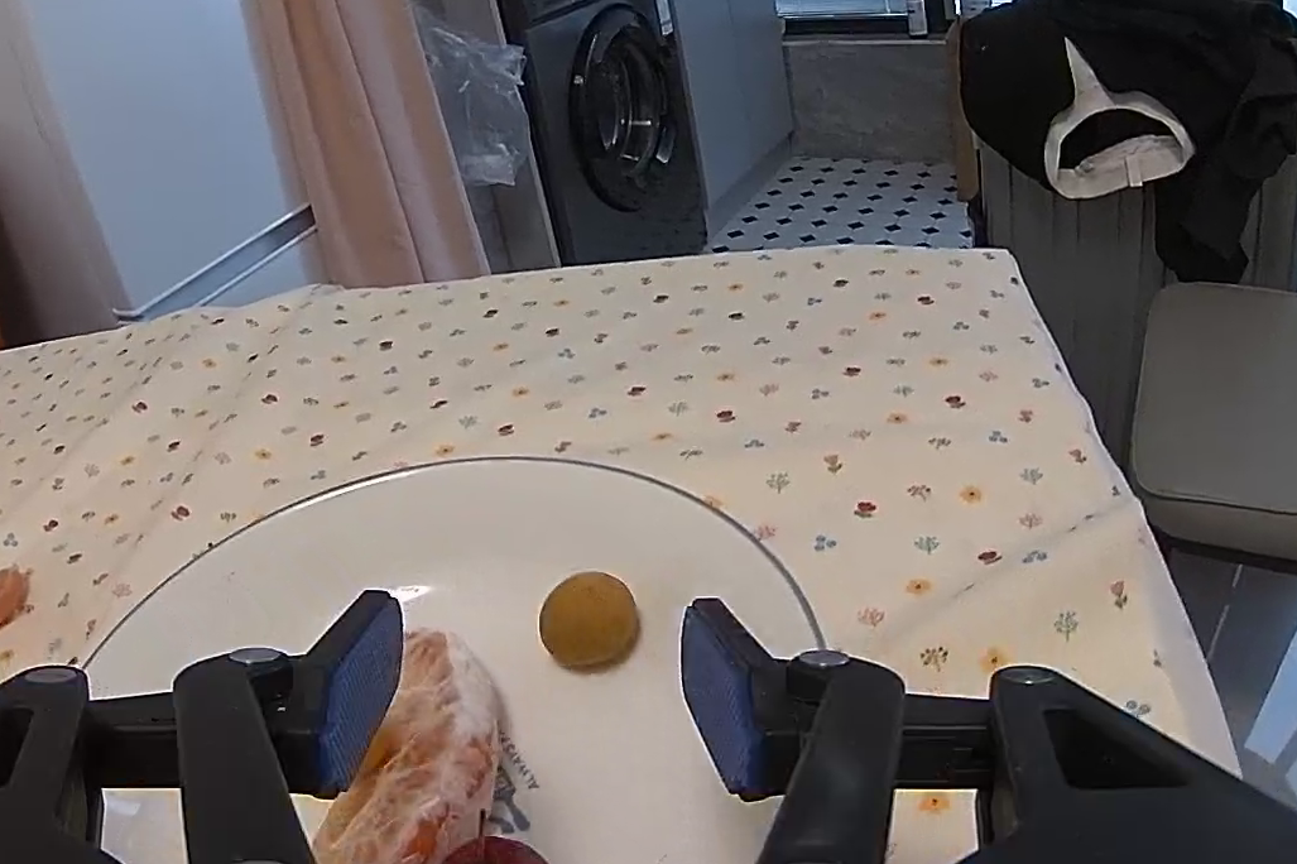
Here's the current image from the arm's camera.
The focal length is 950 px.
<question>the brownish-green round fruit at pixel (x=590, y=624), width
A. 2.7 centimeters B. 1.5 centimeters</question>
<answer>A.</answer>
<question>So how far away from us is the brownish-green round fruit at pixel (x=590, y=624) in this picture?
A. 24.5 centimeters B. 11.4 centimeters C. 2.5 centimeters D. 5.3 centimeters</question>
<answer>A.</answer>
